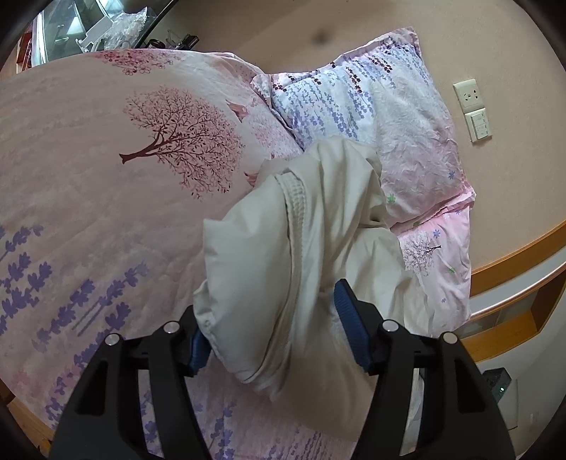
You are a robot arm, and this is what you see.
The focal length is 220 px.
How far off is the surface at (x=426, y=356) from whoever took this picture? Roughly 6 cm.
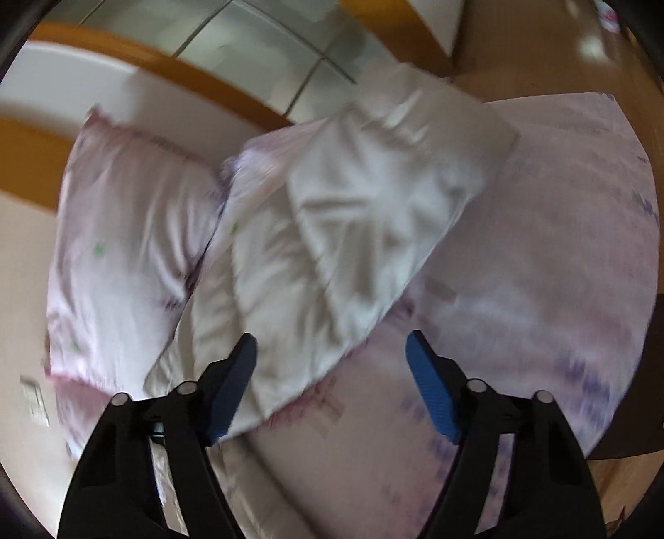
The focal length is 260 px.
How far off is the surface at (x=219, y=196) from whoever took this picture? Roughly 36 cm.
